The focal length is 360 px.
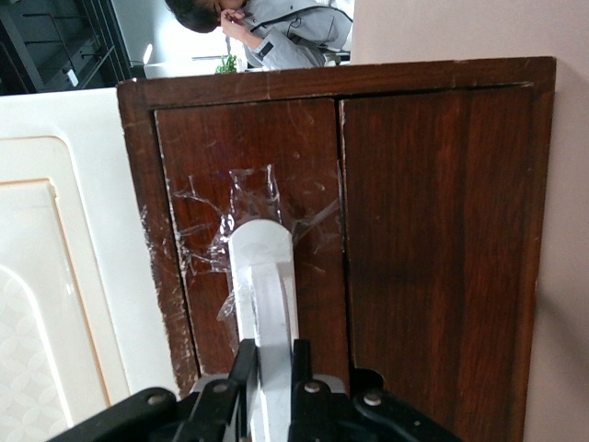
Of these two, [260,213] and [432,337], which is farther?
[432,337]

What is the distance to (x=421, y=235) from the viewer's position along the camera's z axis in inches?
7.50

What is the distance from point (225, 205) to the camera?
6.71 inches

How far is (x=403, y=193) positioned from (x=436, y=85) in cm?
5.4

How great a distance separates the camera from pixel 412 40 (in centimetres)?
31.6

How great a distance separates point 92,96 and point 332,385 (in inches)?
6.41

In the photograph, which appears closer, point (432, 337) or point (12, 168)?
point (12, 168)

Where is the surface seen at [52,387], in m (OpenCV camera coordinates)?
(-0.135, 0.089, 0.196)

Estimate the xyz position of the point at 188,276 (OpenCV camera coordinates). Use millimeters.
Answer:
(-54, 25, 176)

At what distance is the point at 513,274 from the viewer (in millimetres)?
205

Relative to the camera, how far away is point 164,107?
0.510ft

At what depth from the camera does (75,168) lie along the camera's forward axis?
168 mm

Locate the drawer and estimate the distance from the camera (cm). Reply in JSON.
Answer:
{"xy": [275, 230], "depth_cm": 16.7}

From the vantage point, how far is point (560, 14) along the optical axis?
0.18m

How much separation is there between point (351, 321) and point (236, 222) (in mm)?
83

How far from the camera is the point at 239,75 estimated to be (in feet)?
0.52

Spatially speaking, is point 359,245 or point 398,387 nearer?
point 359,245

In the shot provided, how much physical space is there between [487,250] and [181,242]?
0.16 meters
